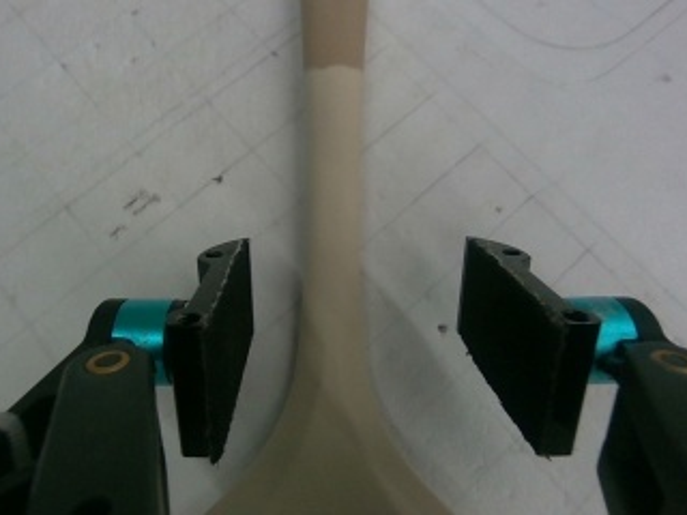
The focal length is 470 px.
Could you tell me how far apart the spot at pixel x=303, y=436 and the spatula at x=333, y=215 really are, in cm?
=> That's roughly 5.6 cm.
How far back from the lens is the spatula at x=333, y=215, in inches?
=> Roughly 4.7 in from the viewpoint.
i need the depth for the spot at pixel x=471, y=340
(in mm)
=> Approximately 97 mm.
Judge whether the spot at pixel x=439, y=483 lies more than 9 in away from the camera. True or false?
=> false
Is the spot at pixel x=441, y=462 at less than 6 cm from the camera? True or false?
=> false
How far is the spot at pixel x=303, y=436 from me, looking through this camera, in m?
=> It's roughly 0.083 m from the lens.
